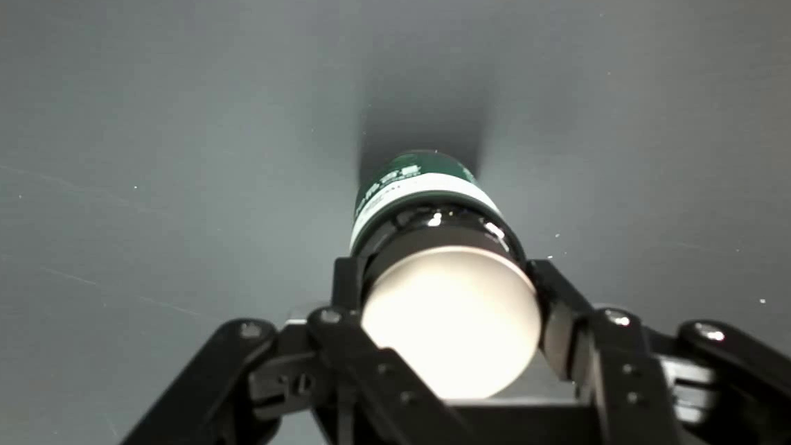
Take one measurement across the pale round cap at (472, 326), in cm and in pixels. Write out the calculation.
Real size ~ 5.0 cm
Edges: (397, 263), (524, 370)
Size in the image = sqrt((524 - 397)**2 + (370 - 263)**2) = 166 px
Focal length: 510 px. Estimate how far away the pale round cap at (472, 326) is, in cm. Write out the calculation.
Depth = focal length * real size / size in the image = 510 * 5.0 / 166 = 15.4 cm
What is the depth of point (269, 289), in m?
0.303
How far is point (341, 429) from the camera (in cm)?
10.5
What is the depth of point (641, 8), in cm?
24.0
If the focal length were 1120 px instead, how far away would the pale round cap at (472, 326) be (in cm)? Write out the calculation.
Depth = focal length * real size / size in the image = 1120 * 5.0 / 166 = 33.7 cm
